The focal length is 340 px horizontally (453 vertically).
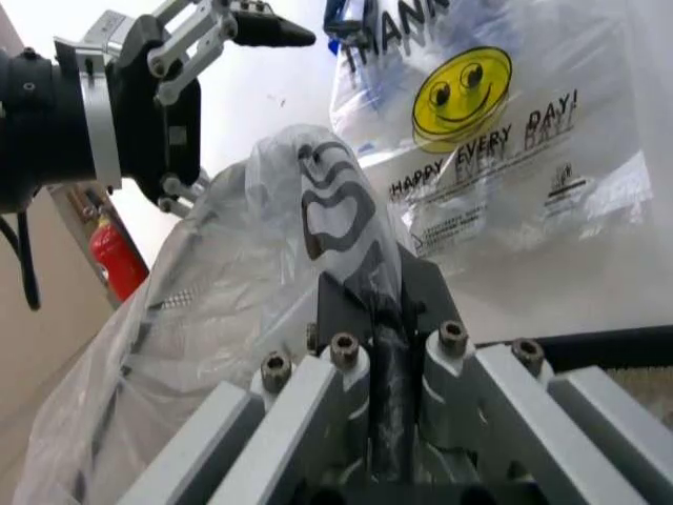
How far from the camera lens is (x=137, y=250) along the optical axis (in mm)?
868

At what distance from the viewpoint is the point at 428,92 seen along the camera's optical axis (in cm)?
39.4

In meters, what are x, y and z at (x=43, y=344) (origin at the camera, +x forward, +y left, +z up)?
(1.806, 1.553, -0.356)

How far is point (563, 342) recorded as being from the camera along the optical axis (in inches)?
20.17

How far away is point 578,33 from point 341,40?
252 millimetres

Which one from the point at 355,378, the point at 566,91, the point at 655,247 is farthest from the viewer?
the point at 655,247

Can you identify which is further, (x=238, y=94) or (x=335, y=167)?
(x=238, y=94)

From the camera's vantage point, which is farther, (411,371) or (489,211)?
(489,211)

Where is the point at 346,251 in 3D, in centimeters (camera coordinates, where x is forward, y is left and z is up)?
(11.3, -0.4, 0.1)

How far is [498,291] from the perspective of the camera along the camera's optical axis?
515mm

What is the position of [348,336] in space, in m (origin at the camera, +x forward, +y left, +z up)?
(0.094, -0.004, -0.017)

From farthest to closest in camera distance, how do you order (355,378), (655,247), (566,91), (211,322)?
1. (655,247)
2. (566,91)
3. (211,322)
4. (355,378)

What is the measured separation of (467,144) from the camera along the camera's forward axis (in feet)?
1.311

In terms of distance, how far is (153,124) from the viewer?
8.11 inches

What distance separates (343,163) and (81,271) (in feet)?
7.846

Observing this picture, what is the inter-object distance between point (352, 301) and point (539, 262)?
1.501 feet

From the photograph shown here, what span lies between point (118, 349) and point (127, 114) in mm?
101

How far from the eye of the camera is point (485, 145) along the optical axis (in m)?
0.396

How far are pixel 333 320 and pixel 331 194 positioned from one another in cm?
3.6

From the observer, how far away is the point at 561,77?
1.171 ft

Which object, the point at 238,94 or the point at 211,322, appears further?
the point at 238,94

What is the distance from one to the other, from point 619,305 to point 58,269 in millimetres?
2444

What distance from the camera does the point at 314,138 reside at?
13.7 cm
